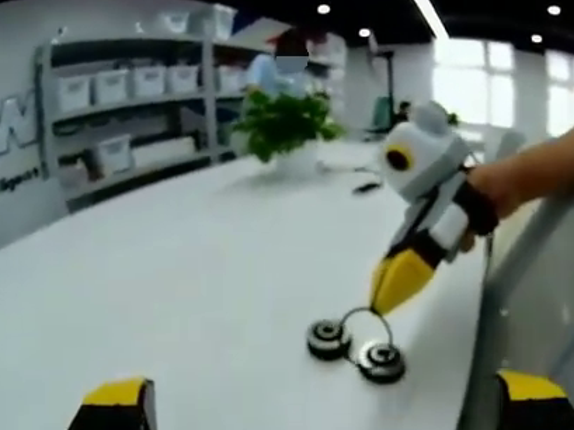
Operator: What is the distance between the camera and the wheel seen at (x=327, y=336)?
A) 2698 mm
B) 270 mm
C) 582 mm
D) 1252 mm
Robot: B
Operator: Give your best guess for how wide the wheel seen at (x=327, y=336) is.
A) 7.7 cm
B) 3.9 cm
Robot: B
